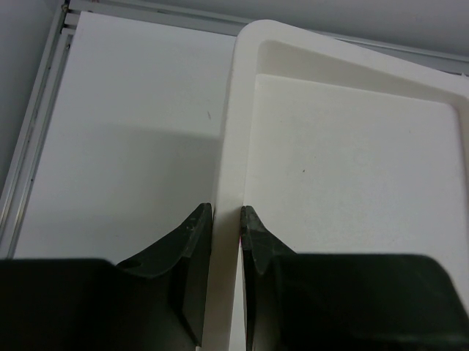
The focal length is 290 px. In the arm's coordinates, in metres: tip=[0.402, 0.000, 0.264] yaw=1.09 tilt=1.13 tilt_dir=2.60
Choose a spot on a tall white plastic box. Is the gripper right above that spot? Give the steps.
Tall white plastic box: pixel (229, 124)
Going straight down, the gripper lands at: (210, 235)
Offset right in the picture: about 0.002 m
Offset up in the picture: about 0.050 m
Picture right, in the arm's axes = (cos(yaw), sin(yaw)) = (cos(1.09), sin(1.09)) = (0.462, 0.887)
Picture up, in the arm's axes = (-sin(yaw), cos(yaw)) = (-0.887, 0.462)
Move = offset right * picture right + offset up * picture up = 0.002 * (0.462, 0.887) + 0.050 * (-0.887, 0.462) = (-0.043, 0.025) m
Goal = tip + move = (0.402, 0.000) + (-0.043, 0.025) = (0.359, 0.025) m
Length of the move = sqrt((-0.043)^2 + 0.025^2) = 0.050 m
Lined up (within 0.02 m)? 0.050 >= 0.02, so no
